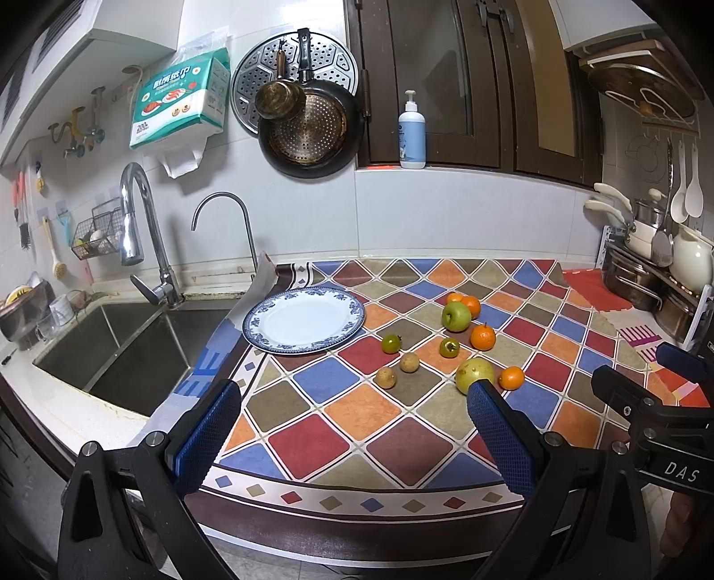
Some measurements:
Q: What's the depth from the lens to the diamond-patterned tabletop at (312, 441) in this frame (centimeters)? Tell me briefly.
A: The depth of the diamond-patterned tabletop at (312, 441) is 27.0 centimeters.
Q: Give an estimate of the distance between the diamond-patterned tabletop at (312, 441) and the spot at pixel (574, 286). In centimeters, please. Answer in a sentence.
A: The actual distance between the diamond-patterned tabletop at (312, 441) and the spot at pixel (574, 286) is close to 69.7 centimeters.
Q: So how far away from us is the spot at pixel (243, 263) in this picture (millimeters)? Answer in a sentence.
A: The camera is separated from the spot at pixel (243, 263) by 664 millimeters.
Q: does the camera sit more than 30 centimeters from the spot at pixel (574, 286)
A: yep
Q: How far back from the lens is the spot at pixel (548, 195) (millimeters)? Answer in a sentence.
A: The range from the camera to the spot at pixel (548, 195) is 526 millimeters.
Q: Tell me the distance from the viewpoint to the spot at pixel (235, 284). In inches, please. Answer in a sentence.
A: The range from the camera to the spot at pixel (235, 284) is 26.1 inches.
